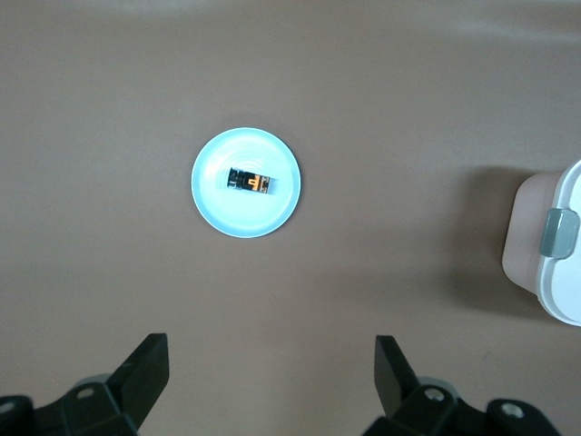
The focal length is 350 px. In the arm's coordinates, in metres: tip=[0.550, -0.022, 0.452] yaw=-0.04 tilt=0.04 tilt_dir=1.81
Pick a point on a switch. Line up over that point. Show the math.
Switch: at (250, 182)
Where the gripper would land: (290, 243)
Error right in the image ≈ -0.064 m
Error up in the image ≈ 0.107 m
Image right, in the arm's axes = (cos(yaw), sin(yaw)) = (cos(-0.04), sin(-0.04)) = (0.999, -0.040)
Image up, in the arm's axes = (-sin(yaw), cos(yaw)) = (0.040, 0.999)
Move = error right · image right + error up · image up = -0.064 · (0.999, -0.040) + 0.107 · (0.040, 0.999) = (-0.060, 0.109) m
Goal = tip + move = (0.550, -0.022) + (-0.060, 0.109) = (0.490, 0.087) m
Distance to move = √((-0.060)² + 0.109²) = 0.124 m
Already lined up (within 0.02 m)? 0.124 ≥ 0.02, so no
